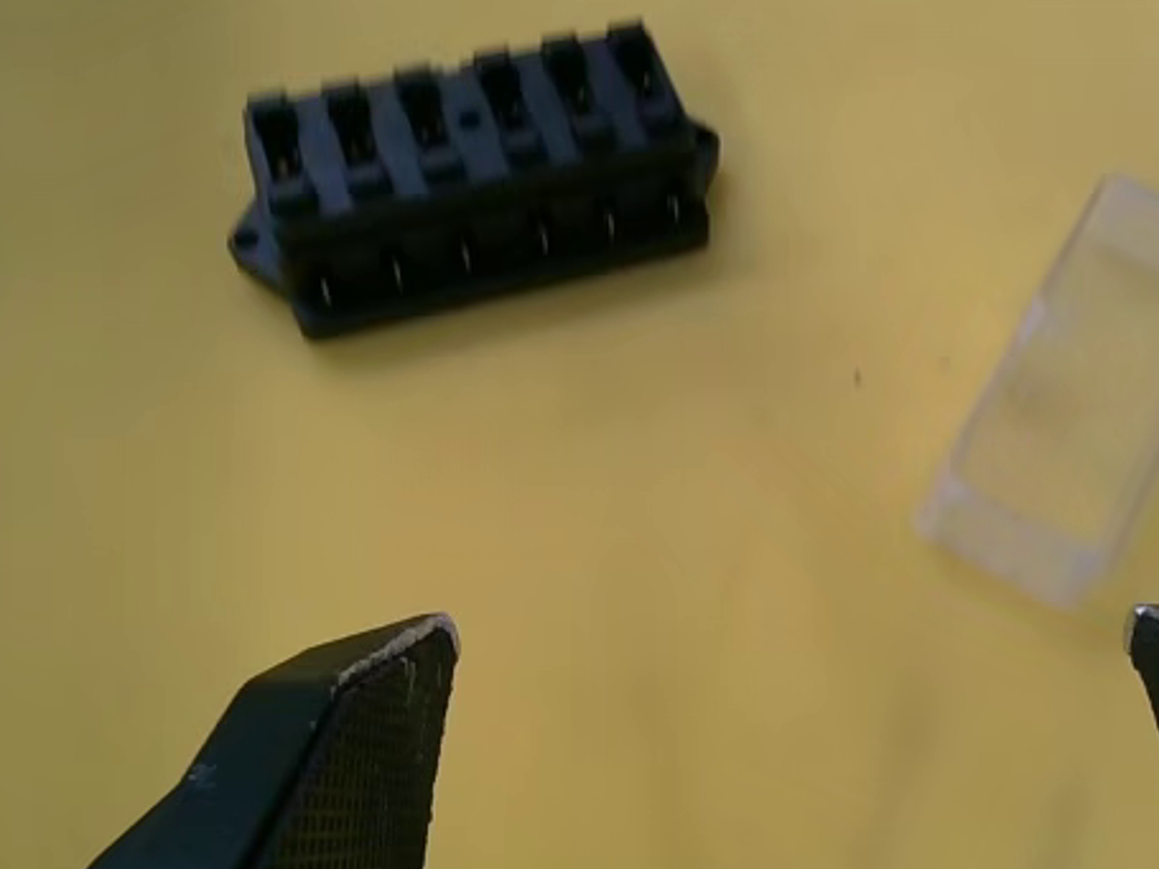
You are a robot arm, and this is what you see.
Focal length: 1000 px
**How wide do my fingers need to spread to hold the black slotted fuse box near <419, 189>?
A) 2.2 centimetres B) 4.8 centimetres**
B) 4.8 centimetres

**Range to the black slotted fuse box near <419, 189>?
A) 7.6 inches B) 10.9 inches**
A) 7.6 inches

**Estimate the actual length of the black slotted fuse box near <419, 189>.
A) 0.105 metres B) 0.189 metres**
A) 0.105 metres

